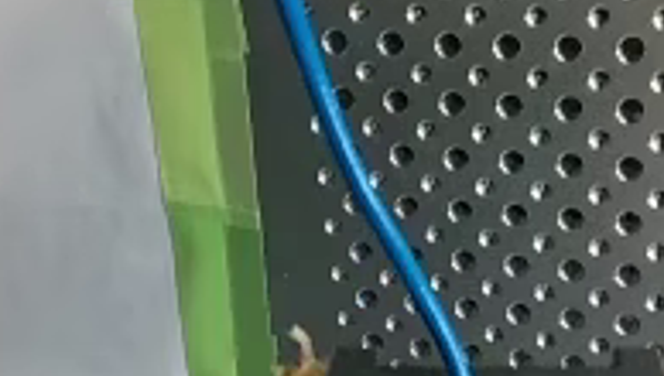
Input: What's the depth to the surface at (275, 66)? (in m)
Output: About 0.369 metres from the camera.
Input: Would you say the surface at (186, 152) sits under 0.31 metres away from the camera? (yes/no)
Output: no
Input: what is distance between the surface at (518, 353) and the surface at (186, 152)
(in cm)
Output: Best guess: 14.6 centimetres.
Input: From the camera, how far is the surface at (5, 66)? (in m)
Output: It's roughly 0.422 metres from the lens.
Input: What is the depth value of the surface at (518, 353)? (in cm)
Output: Estimated at 38.2 centimetres.
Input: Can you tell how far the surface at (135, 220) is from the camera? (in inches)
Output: I'd estimate 16.8 inches.
